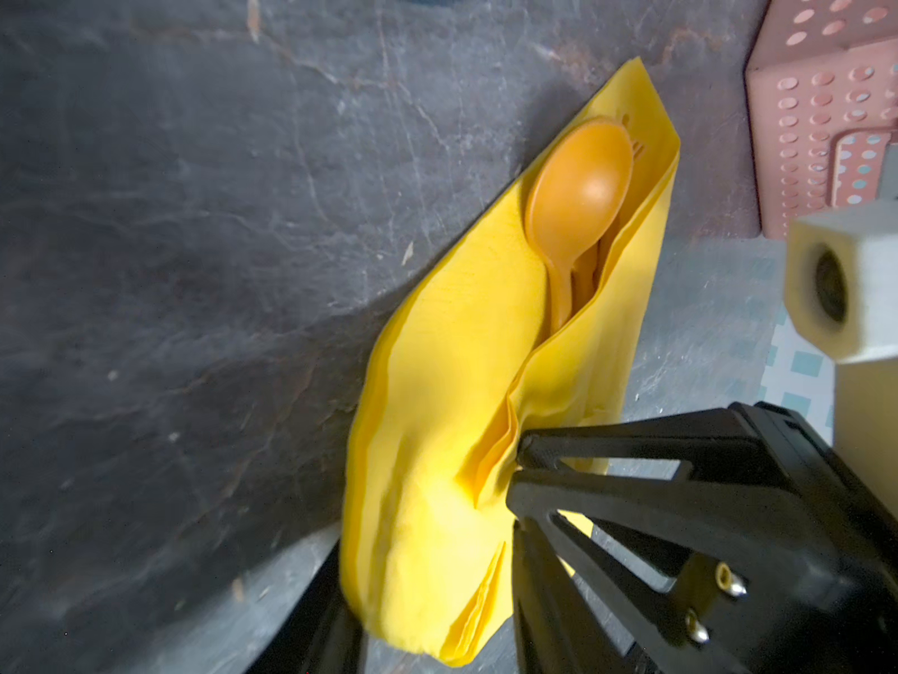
Q: To get the tool pointing straight at the spoon at column 582, row 181, which way do I go and by how much?
A: right 2 inches, up 3 inches
Q: From this vantage point, how far off is the spoon at column 582, row 181?
A: roughly 5 inches
